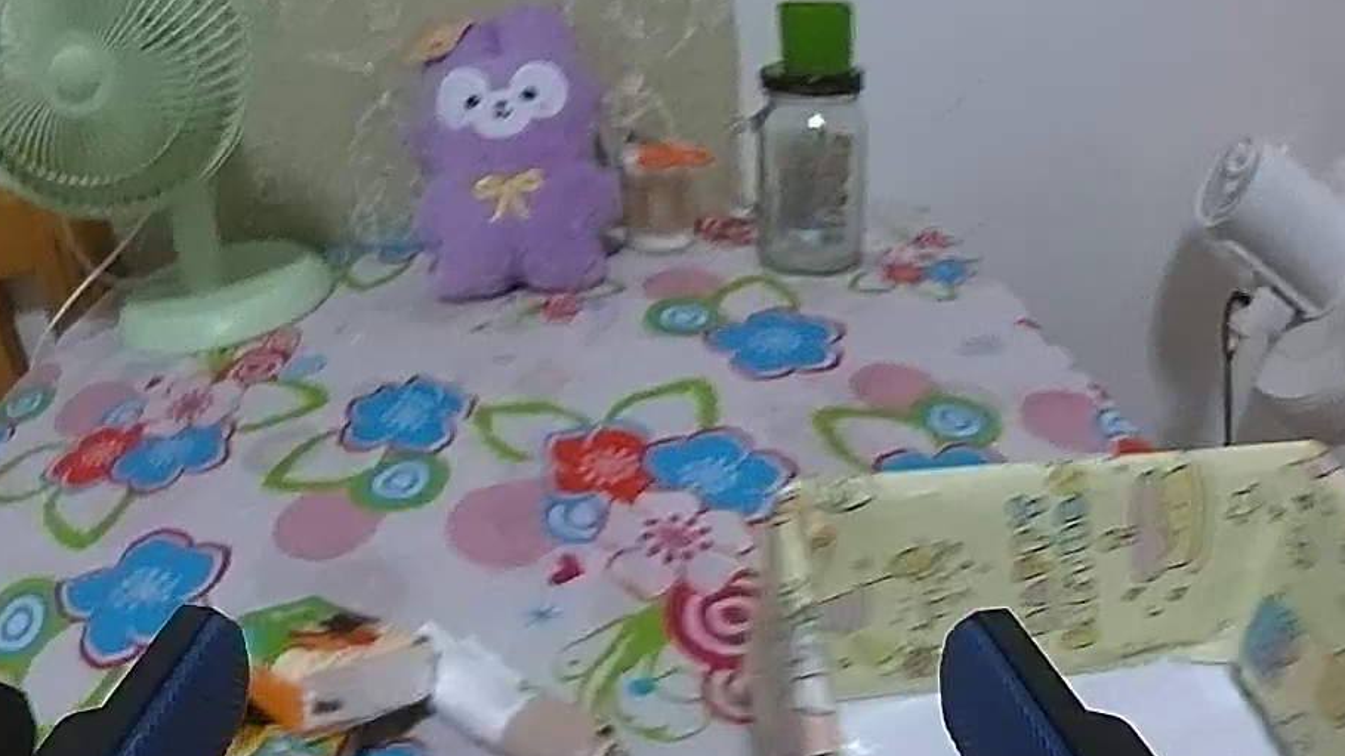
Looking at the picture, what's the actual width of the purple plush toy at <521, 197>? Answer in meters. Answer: 0.127
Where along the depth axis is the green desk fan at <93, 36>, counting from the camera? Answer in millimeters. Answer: 451
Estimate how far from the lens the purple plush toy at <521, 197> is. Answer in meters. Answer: 0.607
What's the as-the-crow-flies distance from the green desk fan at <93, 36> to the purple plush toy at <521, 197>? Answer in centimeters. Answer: 30.0
